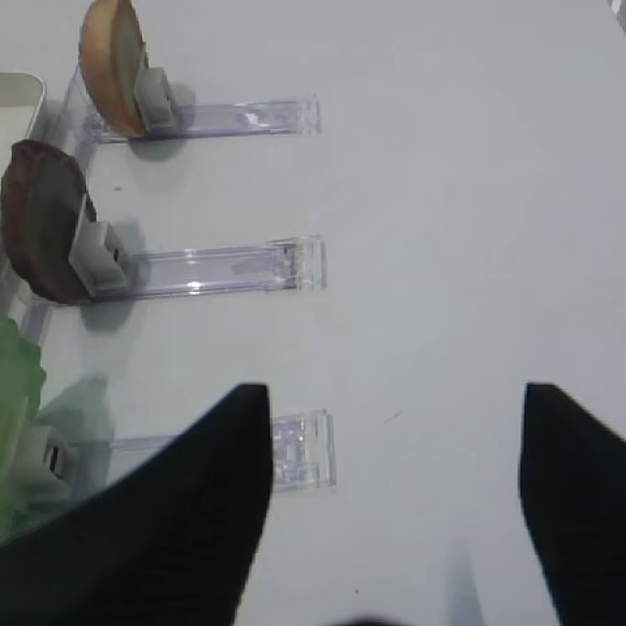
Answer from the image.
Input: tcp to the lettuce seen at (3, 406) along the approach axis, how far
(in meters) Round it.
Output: 0.14 m.
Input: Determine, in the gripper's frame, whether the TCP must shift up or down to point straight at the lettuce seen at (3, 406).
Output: Down.
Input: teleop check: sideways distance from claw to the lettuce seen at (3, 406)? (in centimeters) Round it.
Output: Left: 17 cm.
